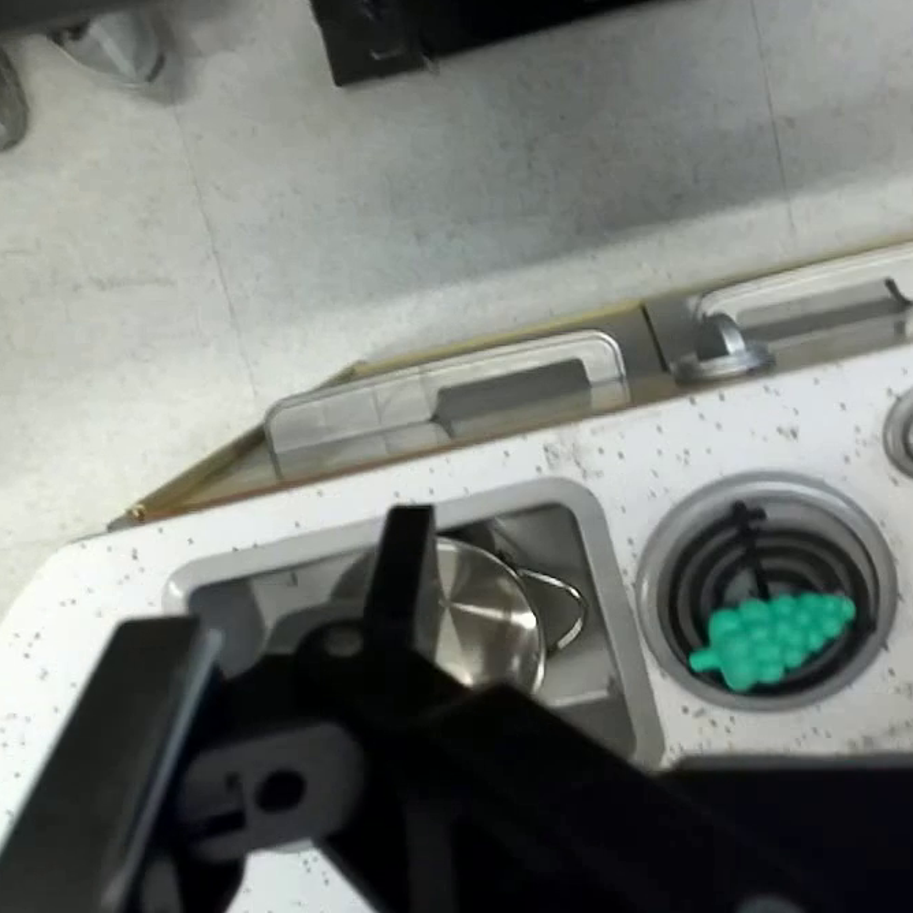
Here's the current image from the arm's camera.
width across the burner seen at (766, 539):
13.1 centimetres.
